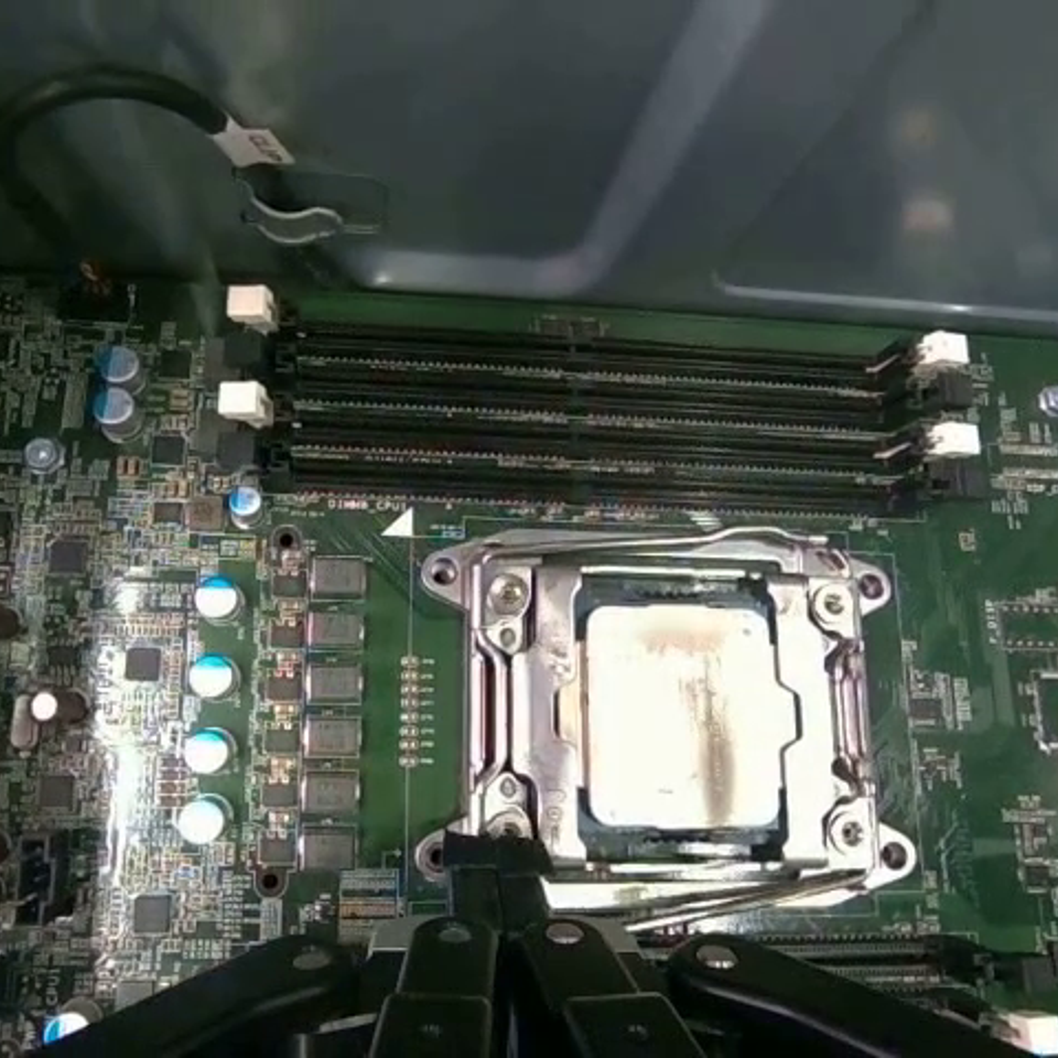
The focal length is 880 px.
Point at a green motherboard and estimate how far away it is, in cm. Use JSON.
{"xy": [1008, 649], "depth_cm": 19.4}
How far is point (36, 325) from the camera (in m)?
0.19
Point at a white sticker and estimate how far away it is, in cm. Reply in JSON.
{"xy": [245, 144], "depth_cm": 15.1}
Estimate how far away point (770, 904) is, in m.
0.17
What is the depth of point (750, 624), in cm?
18.0
